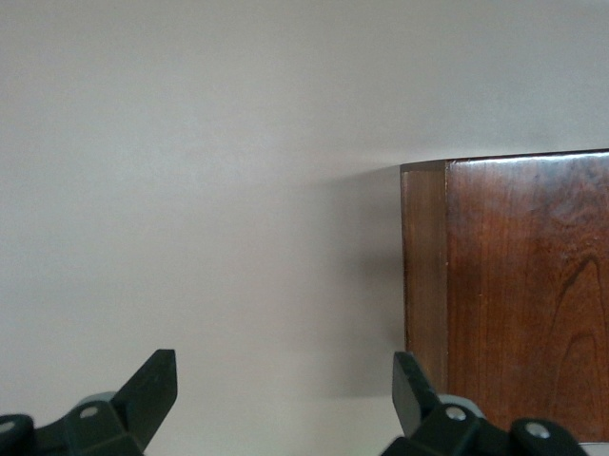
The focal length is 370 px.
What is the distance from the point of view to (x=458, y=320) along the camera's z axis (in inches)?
16.52

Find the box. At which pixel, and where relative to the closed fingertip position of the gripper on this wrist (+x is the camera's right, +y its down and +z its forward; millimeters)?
(524, 284), offset (254, -3, 247)

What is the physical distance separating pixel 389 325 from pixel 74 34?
0.707 meters

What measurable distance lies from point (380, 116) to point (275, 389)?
50.9 centimetres

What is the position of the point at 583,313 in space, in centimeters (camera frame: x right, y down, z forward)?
(31.3, 9.3, 41.4)

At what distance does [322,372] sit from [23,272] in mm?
558

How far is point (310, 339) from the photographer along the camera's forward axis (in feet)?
2.137

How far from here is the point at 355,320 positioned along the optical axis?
644mm

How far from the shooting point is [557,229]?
1.317 ft

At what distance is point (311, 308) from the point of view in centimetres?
64.3

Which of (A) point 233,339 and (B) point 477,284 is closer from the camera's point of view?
(B) point 477,284

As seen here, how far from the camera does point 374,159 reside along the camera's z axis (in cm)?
60.3

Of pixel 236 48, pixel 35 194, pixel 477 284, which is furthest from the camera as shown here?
pixel 35 194

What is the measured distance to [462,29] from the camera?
1.873ft

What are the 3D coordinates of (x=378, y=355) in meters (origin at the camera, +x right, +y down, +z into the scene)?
(0.126, 0.220, 0.653)

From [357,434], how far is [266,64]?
66.8 cm

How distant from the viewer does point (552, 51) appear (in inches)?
22.55

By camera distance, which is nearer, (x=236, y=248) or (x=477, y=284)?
(x=477, y=284)
